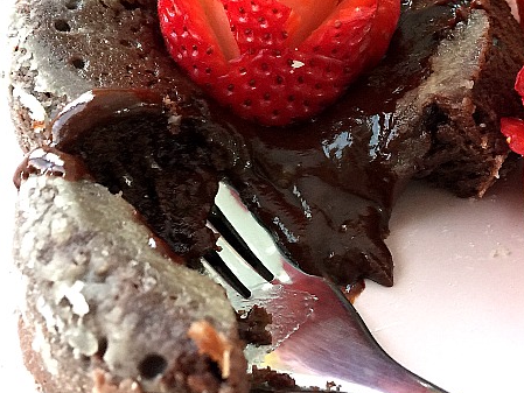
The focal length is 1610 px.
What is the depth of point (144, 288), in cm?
22.1
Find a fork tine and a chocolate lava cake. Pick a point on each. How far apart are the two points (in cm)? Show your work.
Fork tine: pixel (246, 233), depth ≈ 25.4 cm
Chocolate lava cake: pixel (177, 155), depth ≈ 25.8 cm
Gap across the image ≈ 1.7 cm
Depth gap = 25.8 - 25.4 = 0.4 cm
Straight-line distance = sqrt(gap across the image^2 + depth gap^2) = sqrt(1.7^2 + 0.4^2) = 1.7 cm
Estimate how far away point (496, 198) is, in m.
0.27
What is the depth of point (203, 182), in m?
0.26
